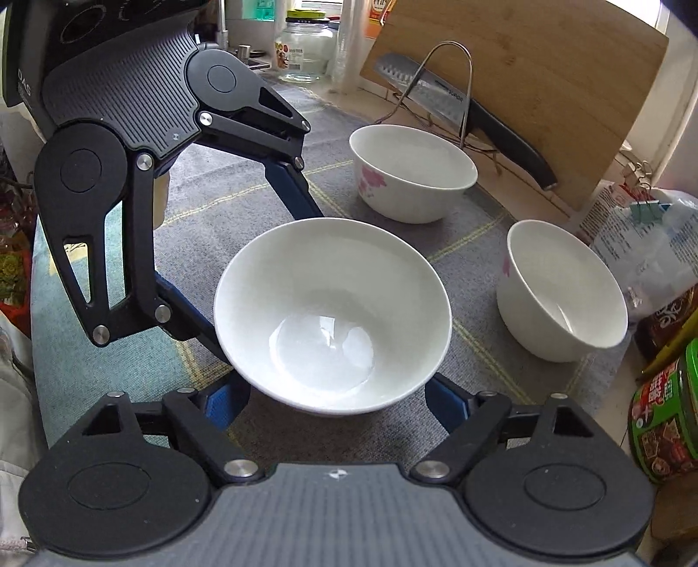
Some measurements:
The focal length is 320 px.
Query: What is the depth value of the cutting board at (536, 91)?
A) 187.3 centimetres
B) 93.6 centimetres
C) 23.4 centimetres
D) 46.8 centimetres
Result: C
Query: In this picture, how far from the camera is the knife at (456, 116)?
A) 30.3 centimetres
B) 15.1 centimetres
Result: A
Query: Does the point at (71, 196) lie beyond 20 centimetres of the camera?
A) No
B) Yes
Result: A
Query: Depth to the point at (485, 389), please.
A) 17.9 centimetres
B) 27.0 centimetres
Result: A
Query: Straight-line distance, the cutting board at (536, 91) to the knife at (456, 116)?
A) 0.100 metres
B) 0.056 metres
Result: A
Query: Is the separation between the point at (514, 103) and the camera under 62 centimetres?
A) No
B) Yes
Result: B
